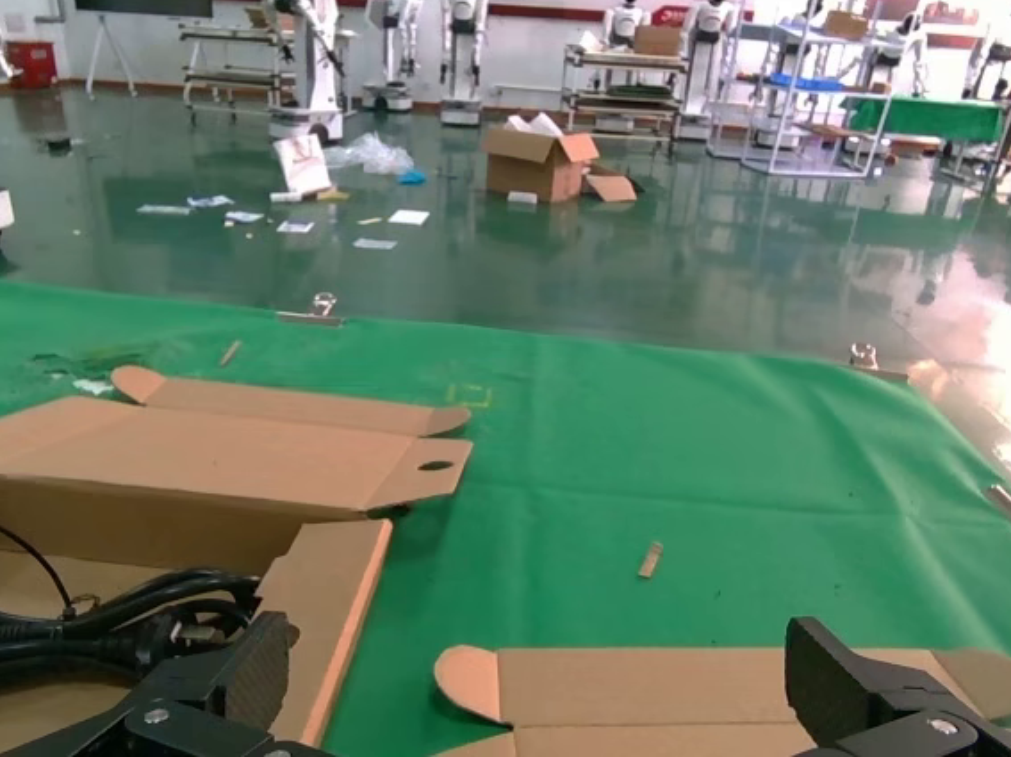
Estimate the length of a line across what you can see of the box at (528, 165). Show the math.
Real span ≈ 56.8 cm
Endpoints: (488, 163), (582, 169)
Span in pixels = √((582 - 488)² + (169 - 163)²) = 94 px
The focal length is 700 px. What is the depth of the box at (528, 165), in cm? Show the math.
Depth = focal length × real span / span in pixels = 700 × 56.8 / 94 = 423.0 cm
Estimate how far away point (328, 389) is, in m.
0.631
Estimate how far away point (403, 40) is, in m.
5.655
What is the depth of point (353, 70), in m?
5.828
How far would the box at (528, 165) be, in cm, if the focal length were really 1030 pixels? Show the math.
Depth = focal length × real span / span in pixels = 1030 × 56.8 / 94 = 622.4 cm
